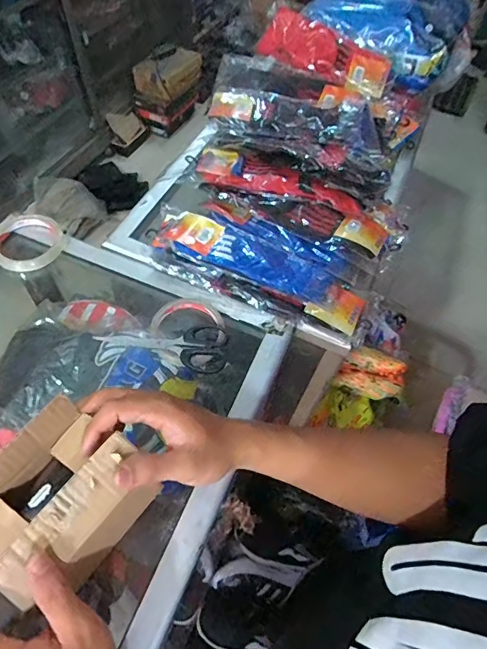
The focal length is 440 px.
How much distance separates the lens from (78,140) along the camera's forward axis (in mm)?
2015

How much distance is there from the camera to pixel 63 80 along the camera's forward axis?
5.972 feet

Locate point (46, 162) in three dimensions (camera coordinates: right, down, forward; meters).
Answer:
(-0.891, -0.736, 1.926)

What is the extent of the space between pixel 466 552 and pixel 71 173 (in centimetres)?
217.2

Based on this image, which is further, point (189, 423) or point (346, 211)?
point (346, 211)

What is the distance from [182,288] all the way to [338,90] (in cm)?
48.9

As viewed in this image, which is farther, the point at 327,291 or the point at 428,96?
the point at 428,96

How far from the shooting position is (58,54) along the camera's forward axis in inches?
68.97

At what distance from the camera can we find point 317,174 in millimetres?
649

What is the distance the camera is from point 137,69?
7.279 feet

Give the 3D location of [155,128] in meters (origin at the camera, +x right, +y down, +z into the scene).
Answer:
(-0.483, -1.079, 2.335)

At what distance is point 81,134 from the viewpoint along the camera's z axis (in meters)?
2.017

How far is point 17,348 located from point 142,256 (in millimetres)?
209

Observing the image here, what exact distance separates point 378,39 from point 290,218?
41.5 centimetres

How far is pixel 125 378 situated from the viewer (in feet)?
1.899

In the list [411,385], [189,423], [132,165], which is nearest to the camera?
[189,423]

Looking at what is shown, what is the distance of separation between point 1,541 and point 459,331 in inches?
74.07

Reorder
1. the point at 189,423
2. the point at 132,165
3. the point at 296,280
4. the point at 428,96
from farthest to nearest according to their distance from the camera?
the point at 132,165 → the point at 428,96 → the point at 296,280 → the point at 189,423

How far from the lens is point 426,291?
6.295ft

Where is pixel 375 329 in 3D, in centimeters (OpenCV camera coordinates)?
(39.3, 1.3, 131.6)

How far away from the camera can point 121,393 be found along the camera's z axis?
40.2cm

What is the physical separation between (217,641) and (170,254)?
35.12 inches

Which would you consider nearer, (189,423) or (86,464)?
(86,464)
